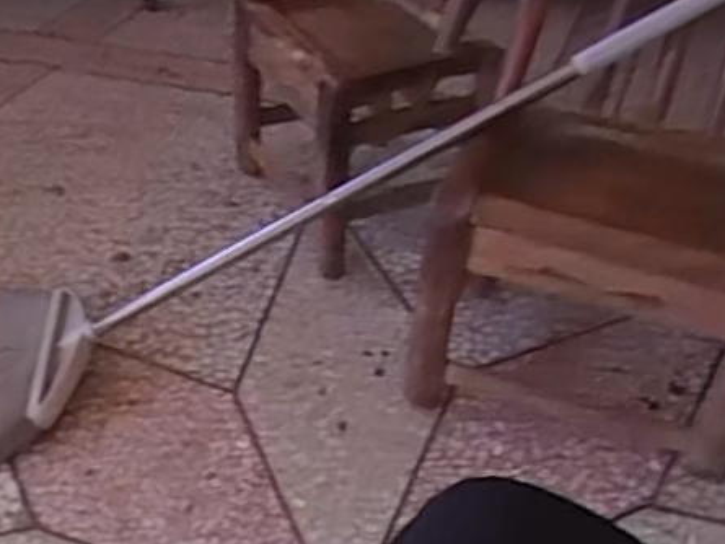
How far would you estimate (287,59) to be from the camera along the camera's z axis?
131.6 cm

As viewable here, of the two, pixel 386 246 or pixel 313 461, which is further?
pixel 386 246

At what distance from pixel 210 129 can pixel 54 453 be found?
28.71 inches

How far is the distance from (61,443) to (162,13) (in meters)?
1.106

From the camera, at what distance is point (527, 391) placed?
1.178 metres

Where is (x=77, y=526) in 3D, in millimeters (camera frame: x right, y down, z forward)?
(-313, 280, 1052)

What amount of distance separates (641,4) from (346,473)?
87.9cm

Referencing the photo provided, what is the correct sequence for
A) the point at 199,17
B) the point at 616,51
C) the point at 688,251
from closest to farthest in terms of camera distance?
the point at 688,251
the point at 616,51
the point at 199,17

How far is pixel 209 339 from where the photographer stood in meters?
1.303

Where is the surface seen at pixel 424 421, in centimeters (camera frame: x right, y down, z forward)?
(7.4, 18.0, 117.7)

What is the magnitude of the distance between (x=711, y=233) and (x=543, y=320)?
1.174 feet

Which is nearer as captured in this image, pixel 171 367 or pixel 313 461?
pixel 313 461

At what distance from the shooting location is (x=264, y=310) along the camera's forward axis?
1358 millimetres

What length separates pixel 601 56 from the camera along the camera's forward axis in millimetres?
1092

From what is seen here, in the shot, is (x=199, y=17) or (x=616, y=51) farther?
(x=199, y=17)

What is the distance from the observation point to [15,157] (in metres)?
1.661

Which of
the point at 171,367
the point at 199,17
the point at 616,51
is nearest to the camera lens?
the point at 616,51

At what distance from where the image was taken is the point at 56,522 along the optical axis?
1060mm

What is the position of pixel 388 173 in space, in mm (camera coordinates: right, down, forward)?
(31, -117, 1163)

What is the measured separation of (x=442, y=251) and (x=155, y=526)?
1.419ft

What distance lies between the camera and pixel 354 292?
4.476ft

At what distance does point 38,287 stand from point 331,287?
424 mm

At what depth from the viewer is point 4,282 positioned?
138.5 centimetres
